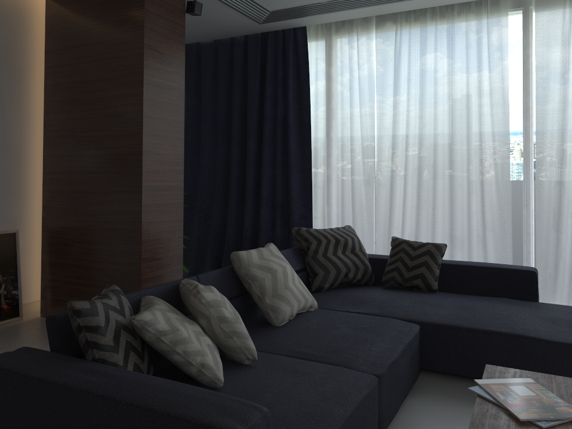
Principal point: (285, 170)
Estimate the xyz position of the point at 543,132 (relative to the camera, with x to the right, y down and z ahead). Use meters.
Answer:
(1.98, -0.29, 3.79)

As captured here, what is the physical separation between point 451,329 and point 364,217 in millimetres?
1865

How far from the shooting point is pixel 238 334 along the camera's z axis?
204cm

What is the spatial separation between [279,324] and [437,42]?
2.84 metres

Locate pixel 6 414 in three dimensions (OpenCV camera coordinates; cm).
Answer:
(-86, 75, 151)

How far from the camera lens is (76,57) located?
12.4 feet

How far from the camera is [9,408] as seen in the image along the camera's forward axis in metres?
1.51

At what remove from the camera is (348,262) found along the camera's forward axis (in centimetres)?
354

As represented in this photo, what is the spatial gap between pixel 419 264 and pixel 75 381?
2.56 metres

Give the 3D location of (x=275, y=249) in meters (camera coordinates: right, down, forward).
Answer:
(-0.07, 0.48, 2.98)

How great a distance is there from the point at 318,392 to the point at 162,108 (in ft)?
8.06

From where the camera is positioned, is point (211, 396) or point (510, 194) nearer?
point (211, 396)

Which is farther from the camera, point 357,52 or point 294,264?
point 357,52

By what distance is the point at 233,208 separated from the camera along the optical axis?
4988 millimetres

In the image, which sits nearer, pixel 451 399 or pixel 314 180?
pixel 451 399

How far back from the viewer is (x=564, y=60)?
3.70m

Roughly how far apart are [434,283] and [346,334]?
117 centimetres

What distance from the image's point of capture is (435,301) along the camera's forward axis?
10.0 feet

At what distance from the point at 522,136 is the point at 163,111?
285 centimetres

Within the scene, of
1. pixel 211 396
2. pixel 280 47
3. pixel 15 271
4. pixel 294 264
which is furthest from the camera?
pixel 280 47

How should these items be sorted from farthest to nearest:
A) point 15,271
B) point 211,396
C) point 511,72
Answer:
point 511,72
point 15,271
point 211,396

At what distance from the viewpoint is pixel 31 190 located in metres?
3.97

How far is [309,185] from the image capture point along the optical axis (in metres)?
4.68
